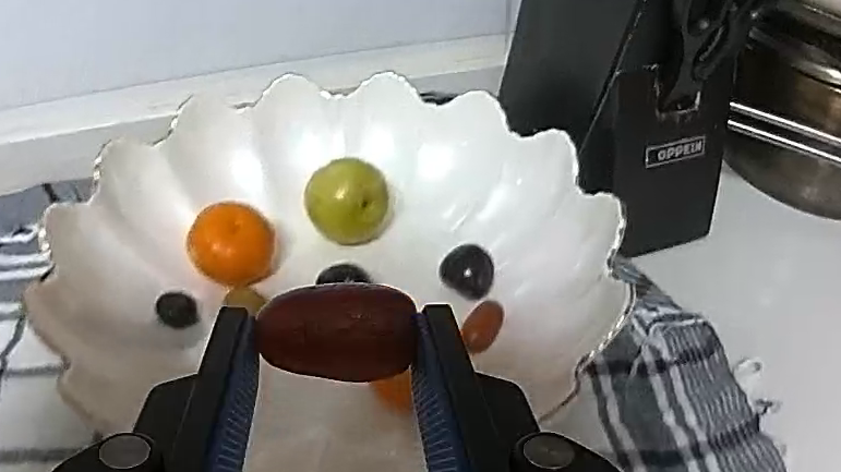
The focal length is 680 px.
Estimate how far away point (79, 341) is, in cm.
28.2
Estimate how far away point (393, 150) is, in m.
0.416
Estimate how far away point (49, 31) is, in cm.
43.1
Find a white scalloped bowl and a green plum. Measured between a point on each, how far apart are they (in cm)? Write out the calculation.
White scalloped bowl: at (466, 178), depth: about 39.2 cm
Green plum: at (345, 193), depth: about 36.8 cm
Gap in the image plane: about 7.2 cm
Depth gap = 39.2 - 36.8 = 2.4 cm
Total distance = sqrt(gap in the image plane^2 + depth gap^2) = sqrt(7.2^2 + 2.4^2) = 7.6 cm
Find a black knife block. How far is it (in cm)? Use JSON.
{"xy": [593, 36], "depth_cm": 32.4}
